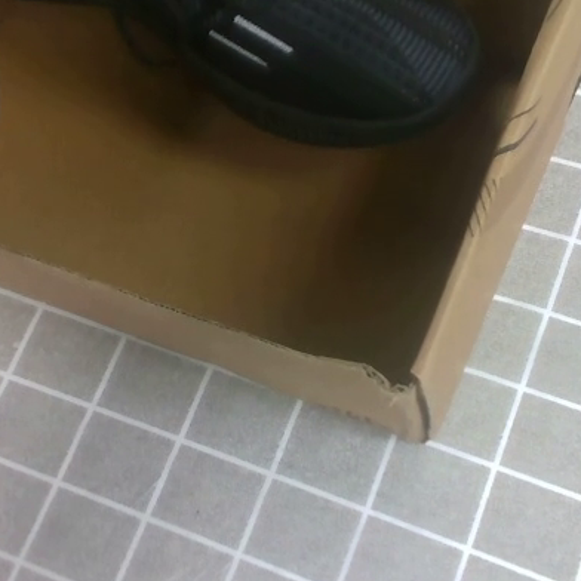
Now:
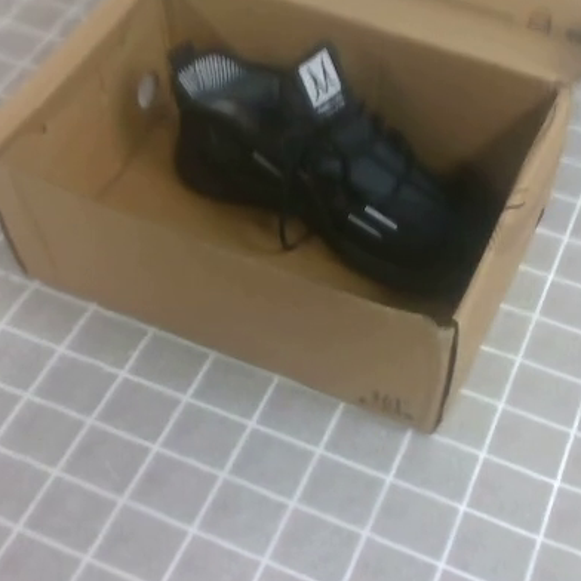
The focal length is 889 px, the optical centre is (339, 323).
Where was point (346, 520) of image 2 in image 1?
[309, 577]
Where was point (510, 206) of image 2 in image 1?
[506, 147]
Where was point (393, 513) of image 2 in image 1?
[372, 562]
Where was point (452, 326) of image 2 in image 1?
[412, 383]
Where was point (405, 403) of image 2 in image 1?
[377, 421]
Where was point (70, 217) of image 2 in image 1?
out of view
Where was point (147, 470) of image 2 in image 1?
[48, 517]
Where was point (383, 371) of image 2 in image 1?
[333, 398]
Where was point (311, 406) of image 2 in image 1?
[259, 407]
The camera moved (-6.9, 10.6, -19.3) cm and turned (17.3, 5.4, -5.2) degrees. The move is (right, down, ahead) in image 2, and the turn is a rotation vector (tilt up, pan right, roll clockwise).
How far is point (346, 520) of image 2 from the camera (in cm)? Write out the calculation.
Same point in image 1: (309, 577)
Lens distortion: small
Without the rotation = (309, 577) rotated by (-17.3, -5.4, 5.2) degrees = (173, 901)
Parallax in y = 901 - 520 = 381 px
Pixels from centre = 901 - 323 = 578 px
Depth = (focal length * move down - pixels from centre * move ahead) / parallax = (889 * 10.6 - 578 * (-19.3)) / 381 = (9423.4 - (-11155.4)) / 381 = 20578.8 / 381 = 54.0 cm
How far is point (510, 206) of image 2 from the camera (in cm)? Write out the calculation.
Same point in image 1: (506, 147)
Lens distortion: small
Without the rotation = (506, 147) rotated by (-17.3, -5.4, 5.2) degrees = (421, 430)
Parallax in y = 430 - 206 = 224 px
Pixels from centre = 430 - 323 = 107 px
Depth = (focal length * move down - pixels from centre * move ahead) / parallax = (889 * 10.6 - 107 * (-19.3)) / 224 = (9423.4 - (-2065.1)) / 224 = 11488.5 / 224 = 51.3 cm
